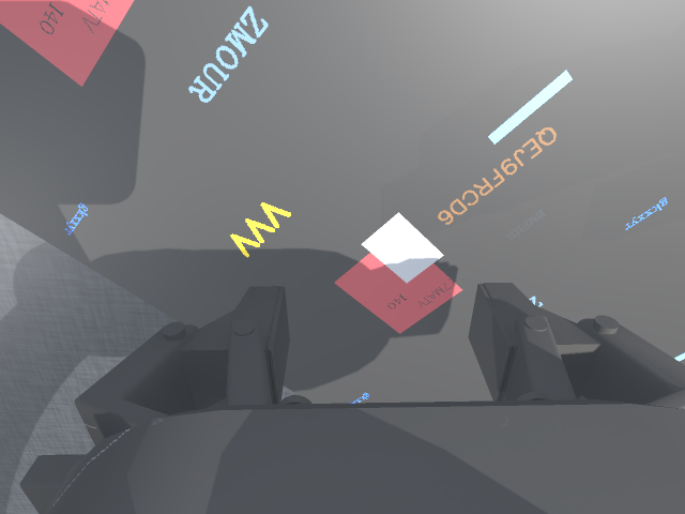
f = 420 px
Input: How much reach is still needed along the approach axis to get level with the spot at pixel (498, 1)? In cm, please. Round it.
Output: 2
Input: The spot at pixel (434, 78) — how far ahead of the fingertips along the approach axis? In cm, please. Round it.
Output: 2
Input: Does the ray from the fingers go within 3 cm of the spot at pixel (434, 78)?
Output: no
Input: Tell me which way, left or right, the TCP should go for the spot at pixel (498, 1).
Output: right
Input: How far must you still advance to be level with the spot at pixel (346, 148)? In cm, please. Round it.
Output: 2
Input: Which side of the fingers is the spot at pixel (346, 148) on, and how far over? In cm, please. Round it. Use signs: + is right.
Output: -1
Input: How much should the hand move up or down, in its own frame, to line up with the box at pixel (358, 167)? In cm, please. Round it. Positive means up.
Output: 3
